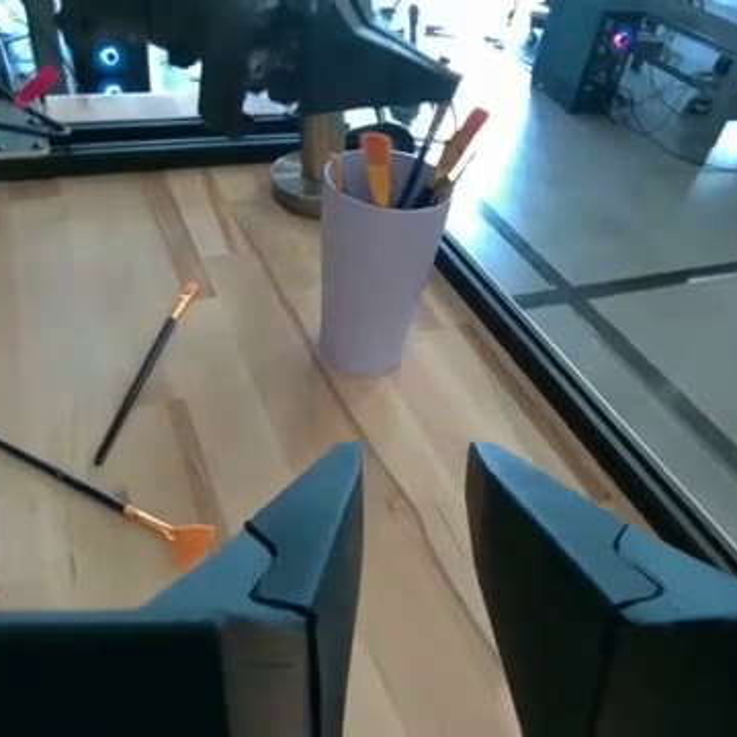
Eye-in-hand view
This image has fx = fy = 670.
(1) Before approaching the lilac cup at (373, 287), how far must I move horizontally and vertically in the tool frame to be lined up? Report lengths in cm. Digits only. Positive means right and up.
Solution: -0.6, -4.2
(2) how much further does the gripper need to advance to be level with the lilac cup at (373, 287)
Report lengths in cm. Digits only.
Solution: 29.2
